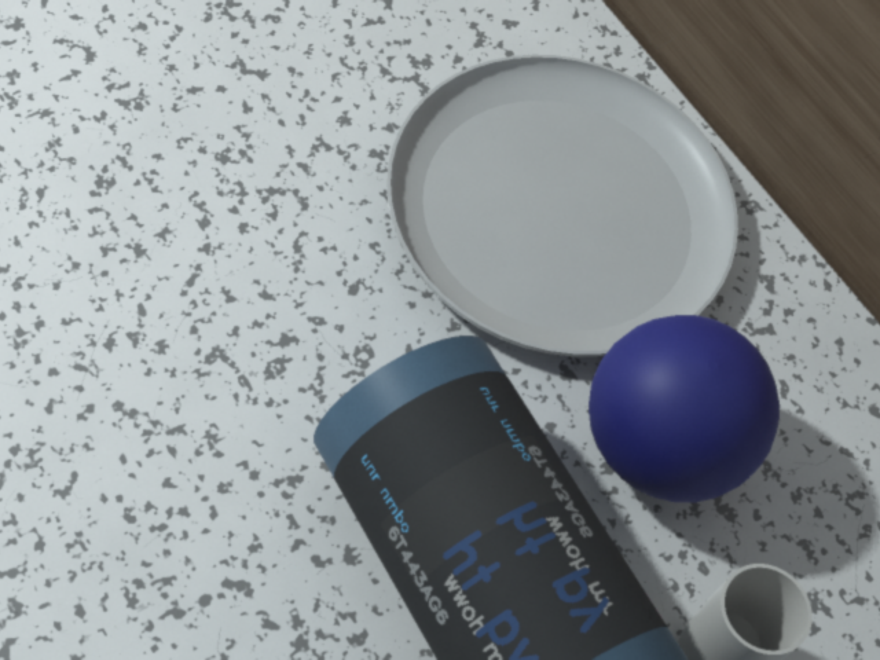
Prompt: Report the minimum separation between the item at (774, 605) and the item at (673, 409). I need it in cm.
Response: 3

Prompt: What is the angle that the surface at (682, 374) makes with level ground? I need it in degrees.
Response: 21

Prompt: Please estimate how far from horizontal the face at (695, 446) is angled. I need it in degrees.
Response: 50

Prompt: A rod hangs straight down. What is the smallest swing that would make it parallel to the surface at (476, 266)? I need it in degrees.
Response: 90

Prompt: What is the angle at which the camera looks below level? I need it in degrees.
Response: 60

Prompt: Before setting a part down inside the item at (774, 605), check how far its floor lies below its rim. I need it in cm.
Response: 4

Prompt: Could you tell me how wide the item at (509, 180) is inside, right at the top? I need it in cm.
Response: 14

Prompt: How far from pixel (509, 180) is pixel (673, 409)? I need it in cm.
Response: 15

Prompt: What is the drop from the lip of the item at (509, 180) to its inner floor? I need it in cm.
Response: 1

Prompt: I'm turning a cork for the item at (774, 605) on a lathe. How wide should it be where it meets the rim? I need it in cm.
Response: 3

